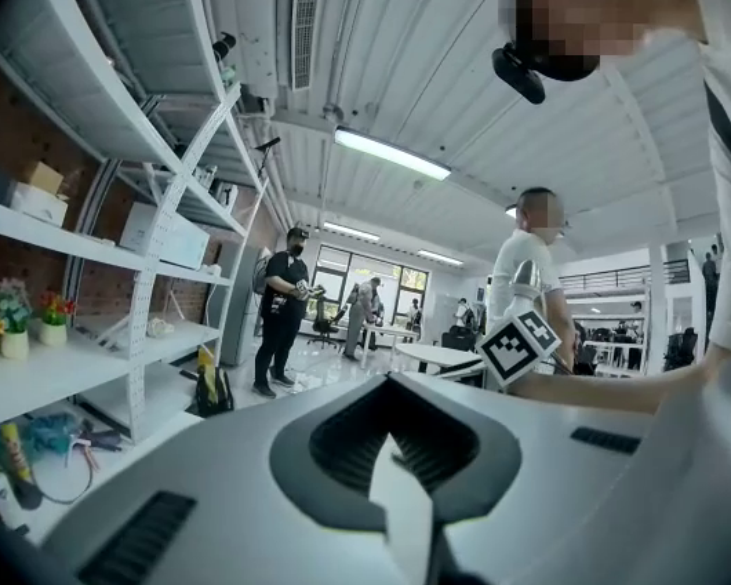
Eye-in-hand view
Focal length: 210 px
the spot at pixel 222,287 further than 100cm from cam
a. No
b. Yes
b. Yes
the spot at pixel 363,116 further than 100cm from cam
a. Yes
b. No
a. Yes
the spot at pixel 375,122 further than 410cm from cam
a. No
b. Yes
a. No
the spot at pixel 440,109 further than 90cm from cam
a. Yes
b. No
a. Yes
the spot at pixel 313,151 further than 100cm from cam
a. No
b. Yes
b. Yes
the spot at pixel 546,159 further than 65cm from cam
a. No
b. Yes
b. Yes
